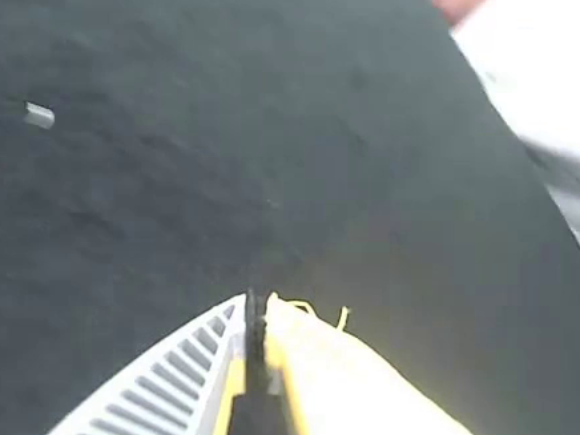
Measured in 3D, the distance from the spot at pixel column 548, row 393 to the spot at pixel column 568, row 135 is 17.4cm.
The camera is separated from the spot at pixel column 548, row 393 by 31.8cm.
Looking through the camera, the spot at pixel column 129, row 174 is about 20.7cm away.
